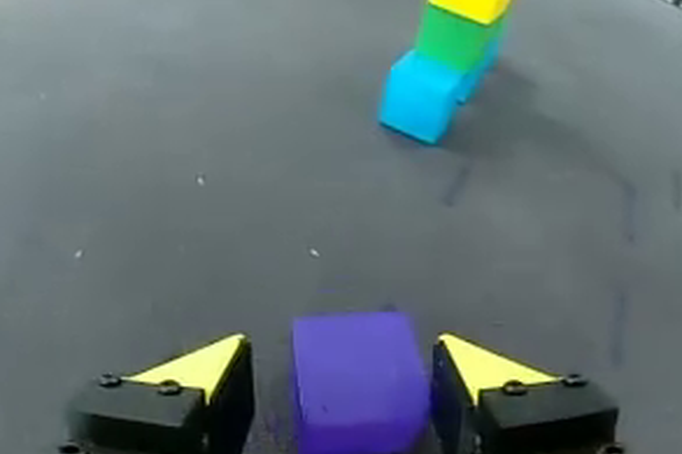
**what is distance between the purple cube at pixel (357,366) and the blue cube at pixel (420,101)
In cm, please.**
approx 14.4 centimetres

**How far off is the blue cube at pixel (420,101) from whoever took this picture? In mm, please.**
Roughly 223 millimetres from the viewpoint.

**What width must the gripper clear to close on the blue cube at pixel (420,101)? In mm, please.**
I'd put it at 34 millimetres.

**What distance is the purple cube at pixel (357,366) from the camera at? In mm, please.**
That's 102 millimetres.

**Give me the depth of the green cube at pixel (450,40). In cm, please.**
Maybe 22.2 centimetres.

